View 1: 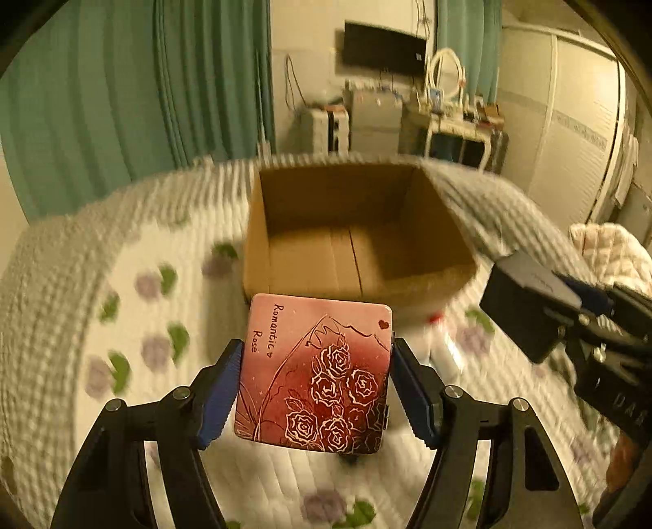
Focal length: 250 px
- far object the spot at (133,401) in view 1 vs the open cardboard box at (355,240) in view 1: open cardboard box at (355,240) in view 1
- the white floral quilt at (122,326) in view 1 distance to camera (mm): 236
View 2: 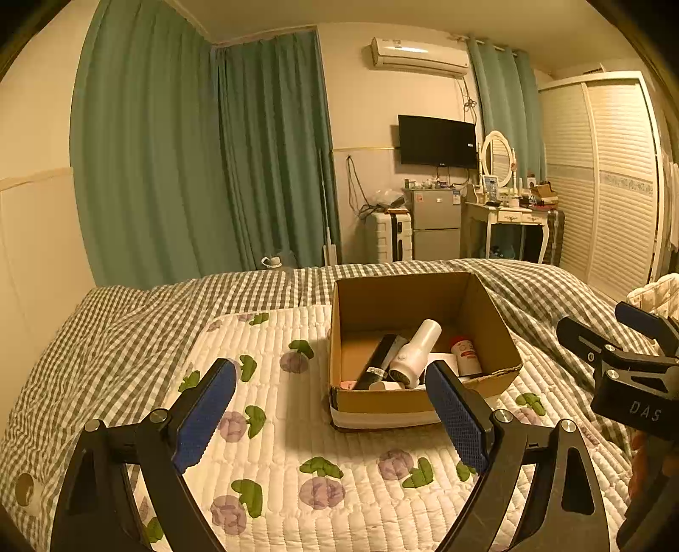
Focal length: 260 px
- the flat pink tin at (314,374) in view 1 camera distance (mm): 95
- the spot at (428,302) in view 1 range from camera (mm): 224
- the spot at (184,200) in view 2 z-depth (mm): 1351
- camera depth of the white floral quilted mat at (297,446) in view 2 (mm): 268
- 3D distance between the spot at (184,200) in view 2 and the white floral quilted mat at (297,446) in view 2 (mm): 1559
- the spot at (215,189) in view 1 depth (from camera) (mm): 441
